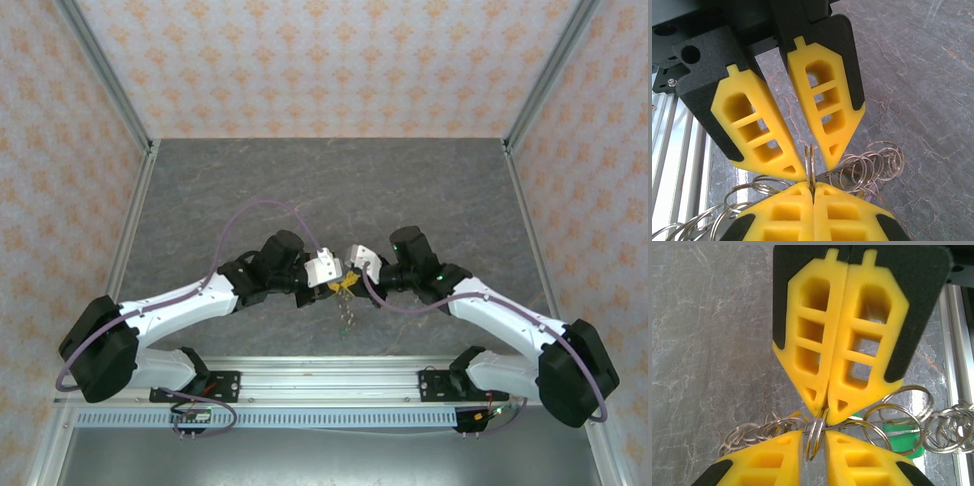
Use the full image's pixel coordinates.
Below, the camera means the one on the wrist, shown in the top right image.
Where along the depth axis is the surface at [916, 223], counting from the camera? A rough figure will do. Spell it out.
Two hundred millimetres

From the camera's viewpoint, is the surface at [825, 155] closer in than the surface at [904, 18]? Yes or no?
Yes

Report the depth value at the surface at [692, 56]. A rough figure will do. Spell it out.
Seventy-one millimetres

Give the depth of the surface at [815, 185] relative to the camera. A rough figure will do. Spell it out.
Eighty-six millimetres

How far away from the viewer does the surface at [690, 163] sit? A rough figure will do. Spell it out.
Two hundred fifty-six millimetres

